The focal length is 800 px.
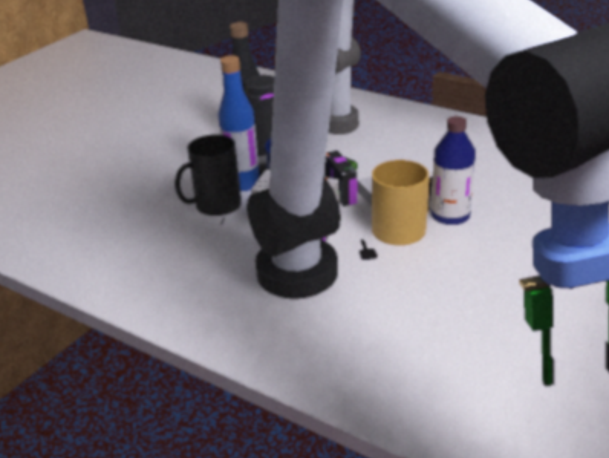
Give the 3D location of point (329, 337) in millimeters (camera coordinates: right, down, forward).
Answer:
(34, 147, 1082)

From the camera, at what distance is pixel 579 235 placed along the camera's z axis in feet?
2.049

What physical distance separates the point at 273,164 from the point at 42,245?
0.471 meters

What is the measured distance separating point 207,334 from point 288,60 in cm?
39.6

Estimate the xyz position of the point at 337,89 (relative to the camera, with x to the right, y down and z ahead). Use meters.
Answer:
(0.062, -0.264, 1.535)

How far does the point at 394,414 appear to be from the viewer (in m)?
0.961

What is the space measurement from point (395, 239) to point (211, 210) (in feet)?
1.036

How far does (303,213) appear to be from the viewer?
109.5 cm

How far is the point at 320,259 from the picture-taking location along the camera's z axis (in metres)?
1.173

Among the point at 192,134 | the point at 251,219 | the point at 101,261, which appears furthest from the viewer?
the point at 192,134

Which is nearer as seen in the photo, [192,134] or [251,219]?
[251,219]

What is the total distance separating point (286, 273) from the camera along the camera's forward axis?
1.149m

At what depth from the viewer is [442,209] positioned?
1.282m

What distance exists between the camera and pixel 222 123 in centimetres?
134.9

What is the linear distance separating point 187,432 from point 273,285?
1096 mm

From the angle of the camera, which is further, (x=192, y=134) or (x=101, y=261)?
(x=192, y=134)

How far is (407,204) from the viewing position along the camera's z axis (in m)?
1.212
